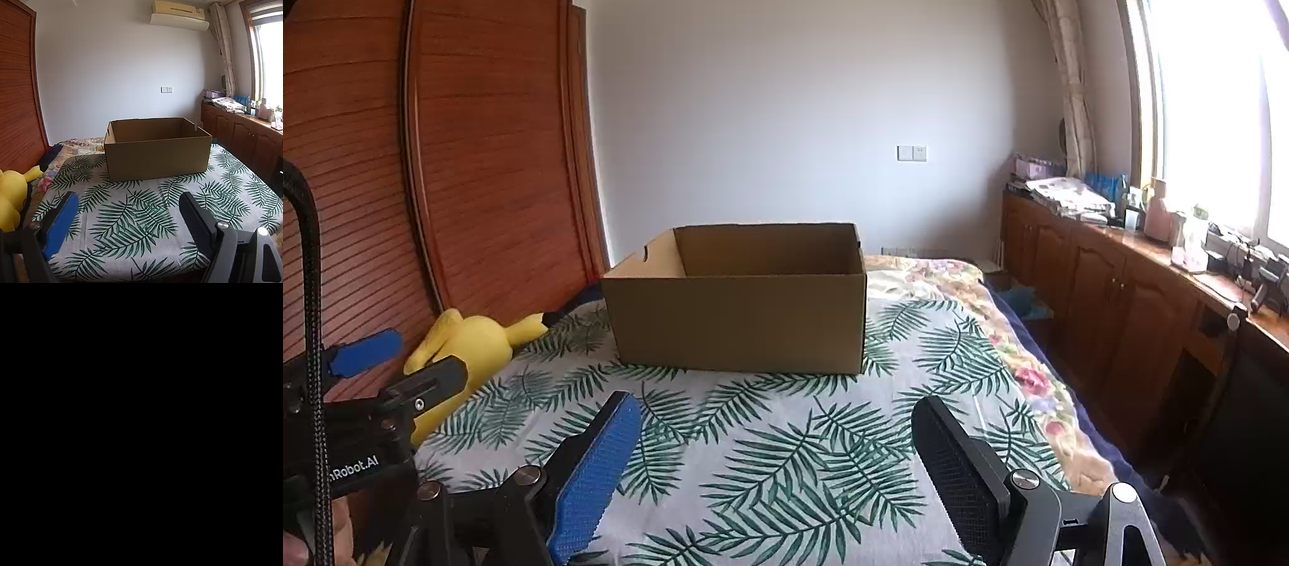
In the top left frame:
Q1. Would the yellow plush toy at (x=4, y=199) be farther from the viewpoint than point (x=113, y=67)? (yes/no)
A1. no

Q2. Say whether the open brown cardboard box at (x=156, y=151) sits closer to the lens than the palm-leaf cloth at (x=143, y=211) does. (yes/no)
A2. no

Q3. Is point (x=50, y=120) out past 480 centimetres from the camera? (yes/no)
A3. no

